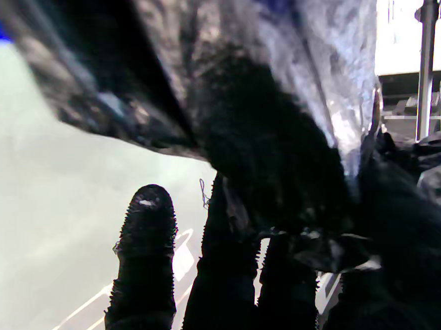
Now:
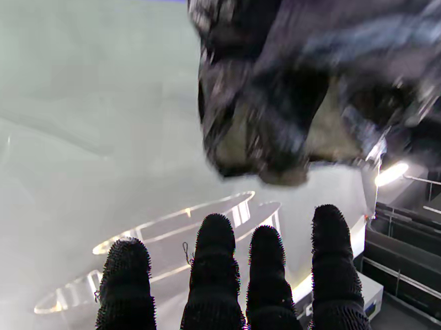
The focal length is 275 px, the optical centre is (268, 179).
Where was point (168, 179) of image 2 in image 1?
[64, 262]
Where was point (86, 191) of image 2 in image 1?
out of view
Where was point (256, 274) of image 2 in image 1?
on the gripper
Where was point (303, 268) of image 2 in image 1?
hidden
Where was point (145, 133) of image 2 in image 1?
[3, 215]
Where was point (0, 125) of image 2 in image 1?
out of view
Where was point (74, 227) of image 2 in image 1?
out of view
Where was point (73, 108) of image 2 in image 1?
out of view
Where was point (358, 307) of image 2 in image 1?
on the gripper
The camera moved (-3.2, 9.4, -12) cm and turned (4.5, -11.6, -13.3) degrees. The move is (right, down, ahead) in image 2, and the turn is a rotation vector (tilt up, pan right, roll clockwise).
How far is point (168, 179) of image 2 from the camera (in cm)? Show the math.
In image 1: (64, 262)
Lens distortion: small
Without the rotation = (64, 262) rotated by (-4.5, 11.6, 13.3) degrees = (123, 236)
Disparity in y = 236 - 179 = 57 px
Pixels from centre = 236 - 179 = 57 px
Depth = (focal length * move down - pixels from centre * move ahead) / disparity = (275 * 9.4 - 57 * (-12)) / 57 = (2585 - (-684)) / 57 = 3269 / 57 = 57.4 cm
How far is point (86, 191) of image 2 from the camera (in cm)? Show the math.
In image 1: out of view, so can't triangulate
Estimated depth: about 47.4 cm
